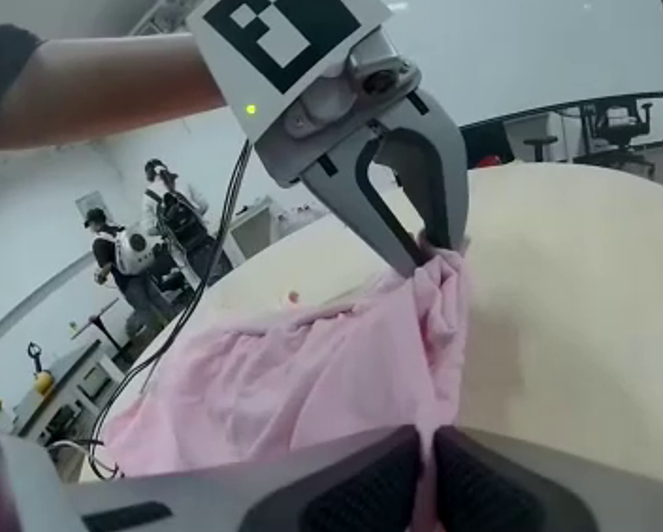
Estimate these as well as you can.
Query: Is it the case that the point at [526, 319] lies farther from the camera than the point at [645, 155]? Reply YES or NO.
Result: NO
Query: Check: the point at [488, 159] nearer than 30 inches to camera? Reply YES or NO.
Result: NO
Query: Tell me the distance from the viewpoint to the point at [277, 87].
Result: The point at [277, 87] has a depth from the camera of 5.1 inches.
Query: What's the camera's distance to the point at [304, 127]?
Result: The estimated depth of the point at [304, 127] from the camera is 6.1 inches.
Query: From where this photo was taken, how far away is the point at [332, 76]?
Result: The depth at the point at [332, 76] is 5.7 inches.
